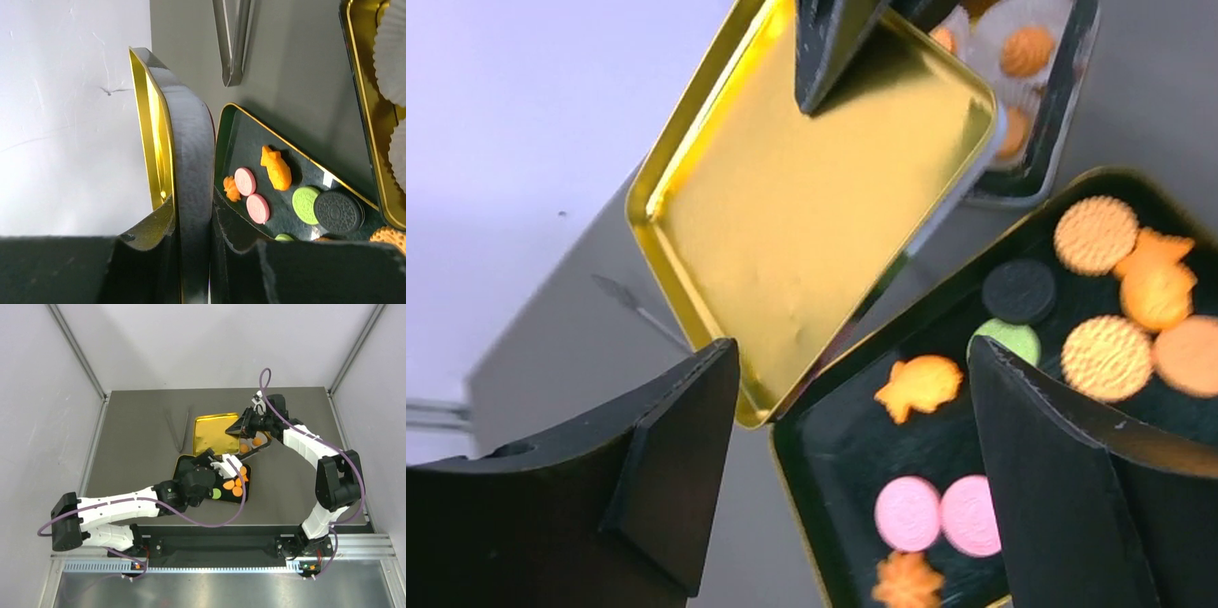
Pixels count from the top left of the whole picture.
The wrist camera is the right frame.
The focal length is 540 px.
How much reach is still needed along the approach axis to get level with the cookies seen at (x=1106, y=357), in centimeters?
8.3

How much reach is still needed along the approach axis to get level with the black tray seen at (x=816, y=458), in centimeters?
7.4

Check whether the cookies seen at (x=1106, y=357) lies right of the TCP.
Yes.

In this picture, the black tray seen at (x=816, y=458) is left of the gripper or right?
left

